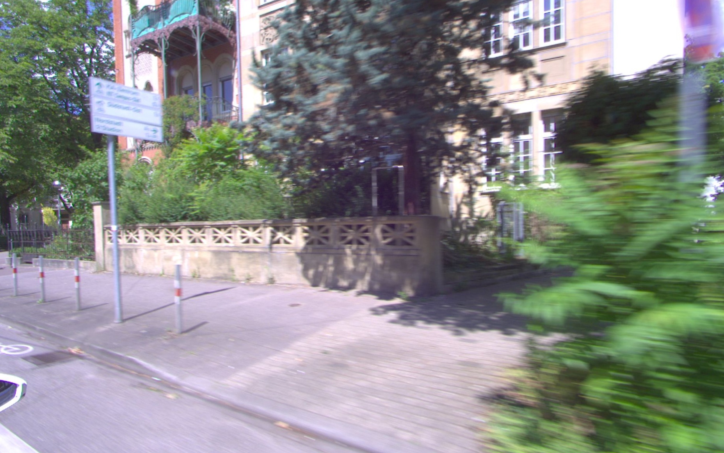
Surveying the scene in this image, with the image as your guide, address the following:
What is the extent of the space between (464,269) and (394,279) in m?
1.43

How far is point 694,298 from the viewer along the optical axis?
220 cm

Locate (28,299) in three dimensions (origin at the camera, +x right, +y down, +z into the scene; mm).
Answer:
(-6663, 1407, 7704)

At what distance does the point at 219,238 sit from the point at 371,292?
14.4 feet

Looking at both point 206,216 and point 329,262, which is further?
point 206,216

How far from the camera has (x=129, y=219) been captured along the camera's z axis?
11.2 meters

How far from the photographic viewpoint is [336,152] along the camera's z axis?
25.8 ft

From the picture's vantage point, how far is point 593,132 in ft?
17.1

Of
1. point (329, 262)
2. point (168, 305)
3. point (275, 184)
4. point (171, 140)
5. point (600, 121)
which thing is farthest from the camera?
point (171, 140)

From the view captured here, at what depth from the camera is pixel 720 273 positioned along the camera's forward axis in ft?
6.02

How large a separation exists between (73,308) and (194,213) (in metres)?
4.19

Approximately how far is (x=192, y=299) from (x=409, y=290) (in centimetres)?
405

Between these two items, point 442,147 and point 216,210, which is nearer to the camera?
point 442,147

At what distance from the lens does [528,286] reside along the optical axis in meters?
7.66

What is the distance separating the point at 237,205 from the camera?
9589mm

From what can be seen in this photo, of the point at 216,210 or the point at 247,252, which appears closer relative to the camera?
the point at 247,252

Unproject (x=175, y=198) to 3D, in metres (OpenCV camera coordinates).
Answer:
(-5.12, -0.73, 10.57)

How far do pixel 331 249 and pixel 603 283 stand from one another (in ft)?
19.6

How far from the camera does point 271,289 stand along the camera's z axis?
7854 mm

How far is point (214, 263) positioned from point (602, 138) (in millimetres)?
8354

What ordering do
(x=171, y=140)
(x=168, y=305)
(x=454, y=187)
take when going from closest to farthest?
(x=168, y=305) → (x=454, y=187) → (x=171, y=140)

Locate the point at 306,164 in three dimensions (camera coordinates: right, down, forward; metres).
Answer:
(-1.25, -1.35, 8.67)

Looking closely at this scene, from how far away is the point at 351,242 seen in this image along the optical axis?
8.47 m
